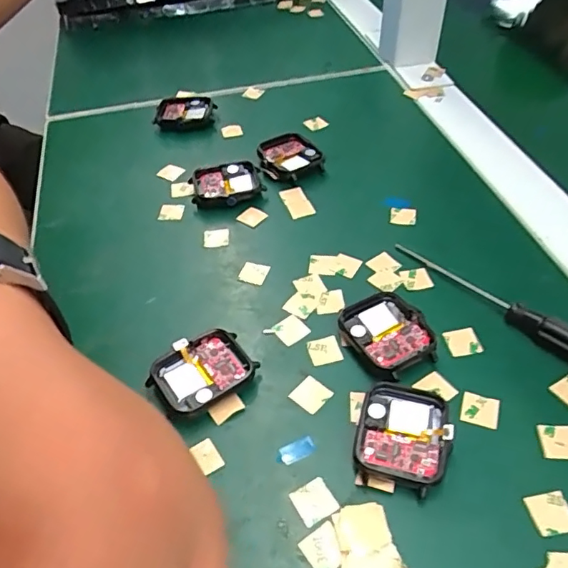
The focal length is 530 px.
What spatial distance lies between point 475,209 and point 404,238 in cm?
5.2

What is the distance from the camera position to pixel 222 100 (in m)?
0.438

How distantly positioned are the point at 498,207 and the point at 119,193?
25.2 cm

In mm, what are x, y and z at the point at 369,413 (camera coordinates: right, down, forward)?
(38, 57, 233)

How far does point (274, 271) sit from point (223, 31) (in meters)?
0.399

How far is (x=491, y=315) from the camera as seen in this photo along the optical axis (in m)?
0.277

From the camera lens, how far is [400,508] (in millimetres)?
212

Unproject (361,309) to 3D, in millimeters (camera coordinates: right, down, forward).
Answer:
(40, 13, 274)

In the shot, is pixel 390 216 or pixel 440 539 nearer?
pixel 440 539

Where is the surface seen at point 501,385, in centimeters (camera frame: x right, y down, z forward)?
(10.4, 4.8, 25.0)

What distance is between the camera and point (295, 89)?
18.11 inches

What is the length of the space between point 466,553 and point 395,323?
0.108 metres

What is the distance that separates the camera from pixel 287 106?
0.437 m

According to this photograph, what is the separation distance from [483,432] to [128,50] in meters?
0.538

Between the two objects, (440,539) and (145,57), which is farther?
(145,57)

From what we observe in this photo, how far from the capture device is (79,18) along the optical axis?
1.869 feet

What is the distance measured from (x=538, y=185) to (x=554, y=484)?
0.706 ft

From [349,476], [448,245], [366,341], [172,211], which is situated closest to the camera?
[349,476]

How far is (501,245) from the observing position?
308 millimetres

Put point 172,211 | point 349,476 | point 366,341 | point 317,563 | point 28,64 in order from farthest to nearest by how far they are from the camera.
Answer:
1. point 28,64
2. point 172,211
3. point 366,341
4. point 349,476
5. point 317,563

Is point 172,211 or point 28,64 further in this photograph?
point 28,64

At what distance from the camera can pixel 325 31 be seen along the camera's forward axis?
1.848ft

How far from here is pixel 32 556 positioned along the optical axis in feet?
0.260
